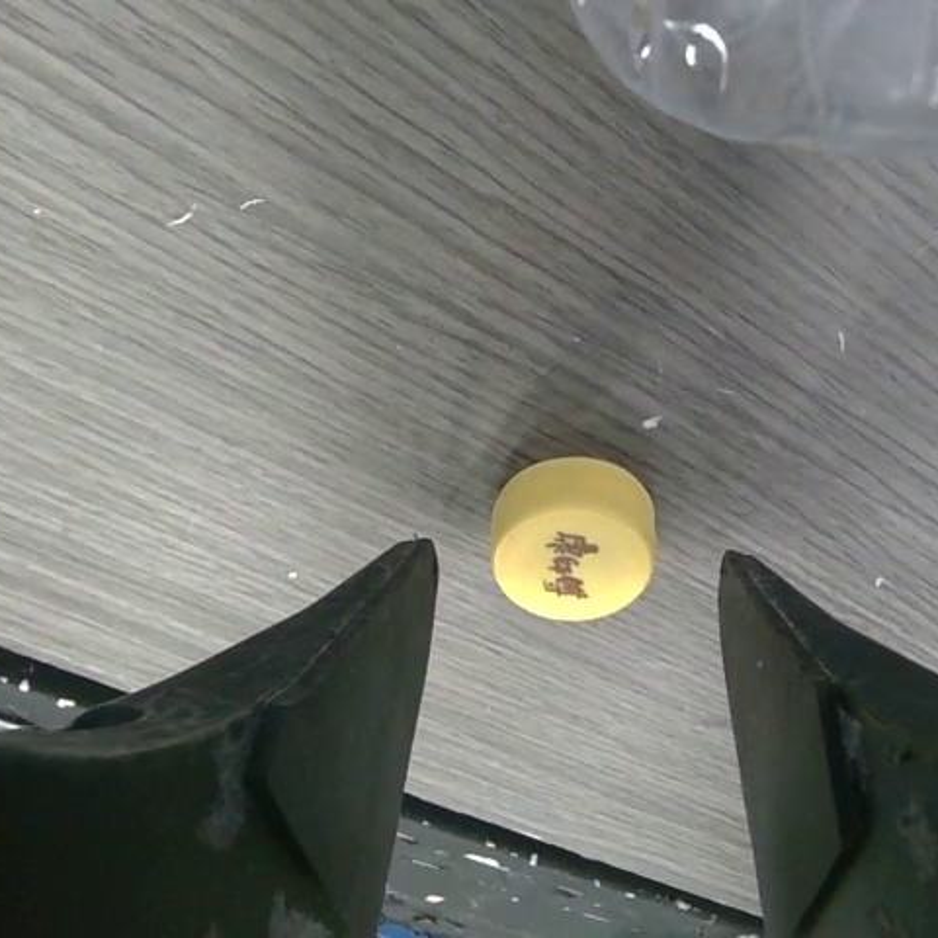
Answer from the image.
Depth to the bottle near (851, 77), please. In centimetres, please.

I'd estimate 10.9 centimetres.

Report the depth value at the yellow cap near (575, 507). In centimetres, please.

Looks like 14.1 centimetres.

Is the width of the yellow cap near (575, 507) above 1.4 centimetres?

Yes.

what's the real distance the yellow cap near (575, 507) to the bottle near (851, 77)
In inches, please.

~2.9 inches

